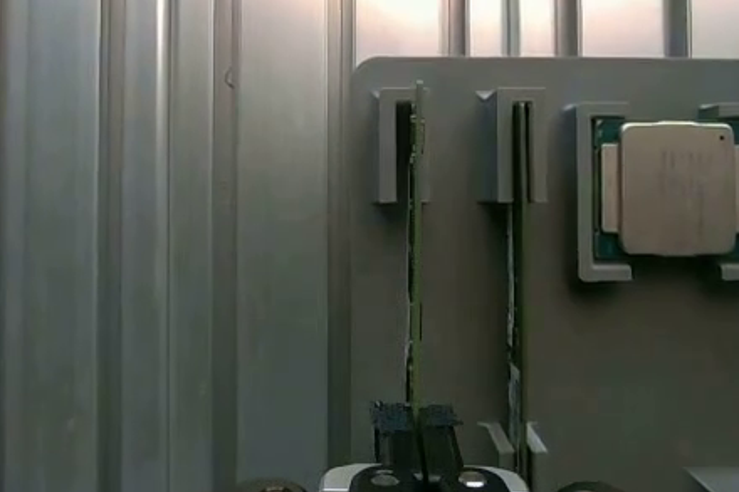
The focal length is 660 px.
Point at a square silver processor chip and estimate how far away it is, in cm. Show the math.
Location: (676, 163)
Edges: (678, 123), (678, 256)
Size in pixels = 256 - 123 = 133 px
Actual size ≈ 4.3 cm
Distance = focal length * actual size / size in pixels = 660 * 4.3 / 133 = 21.3 cm
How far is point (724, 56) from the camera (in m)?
0.235
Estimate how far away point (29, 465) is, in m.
0.224
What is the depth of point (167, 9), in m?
0.232
